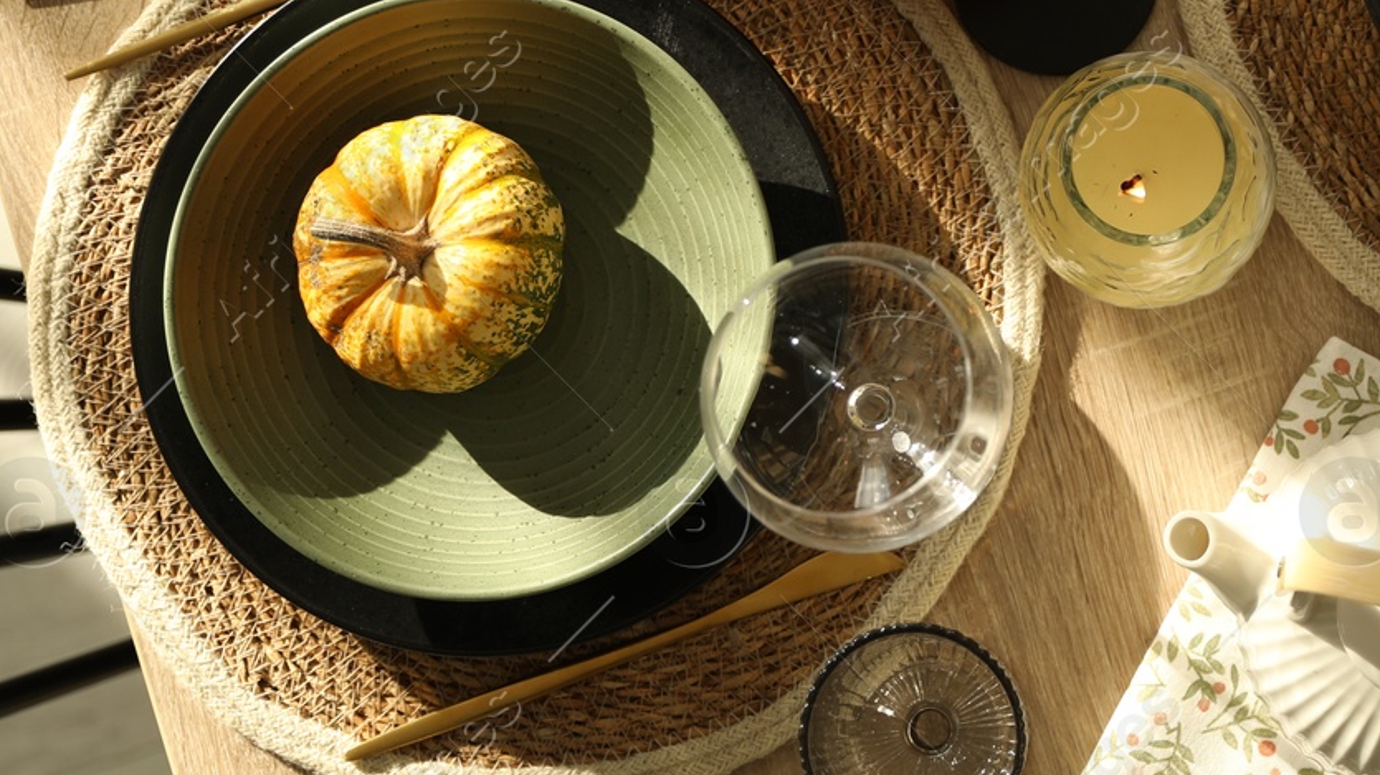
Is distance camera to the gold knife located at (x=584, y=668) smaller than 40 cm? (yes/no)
No

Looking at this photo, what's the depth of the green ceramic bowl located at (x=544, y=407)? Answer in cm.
82.3 cm

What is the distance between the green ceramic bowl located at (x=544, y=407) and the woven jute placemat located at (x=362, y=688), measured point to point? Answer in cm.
13.3 cm

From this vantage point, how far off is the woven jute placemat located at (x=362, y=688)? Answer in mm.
851 mm

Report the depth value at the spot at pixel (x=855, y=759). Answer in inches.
33.5 in

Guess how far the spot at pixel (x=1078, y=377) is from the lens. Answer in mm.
859 mm

